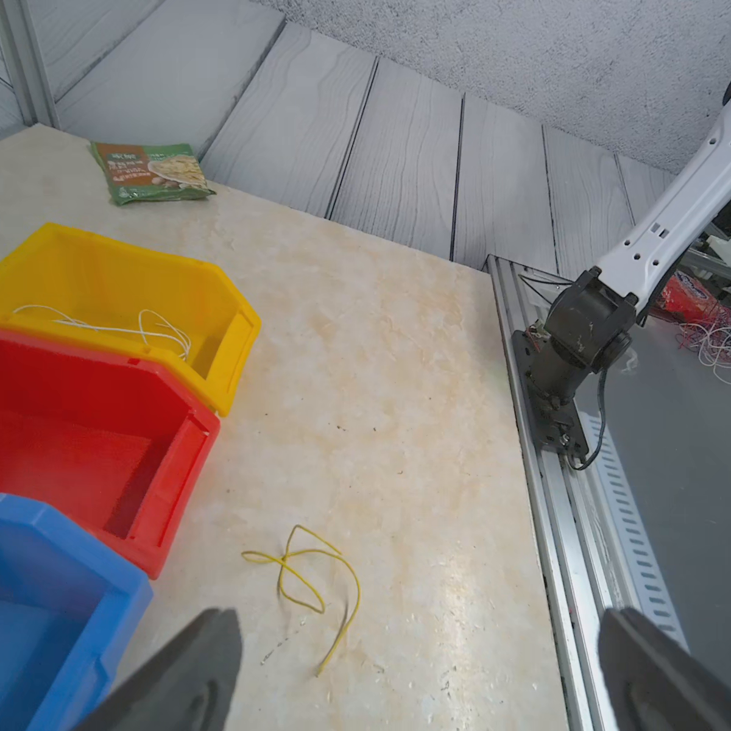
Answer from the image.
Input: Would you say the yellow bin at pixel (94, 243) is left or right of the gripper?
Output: Left, no doubt.
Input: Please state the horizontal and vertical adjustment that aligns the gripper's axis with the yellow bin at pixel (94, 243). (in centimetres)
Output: Move 26.6cm left and 3.4cm up.
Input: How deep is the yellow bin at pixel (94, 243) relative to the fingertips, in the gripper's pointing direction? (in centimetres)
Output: Approximately 29.8cm.
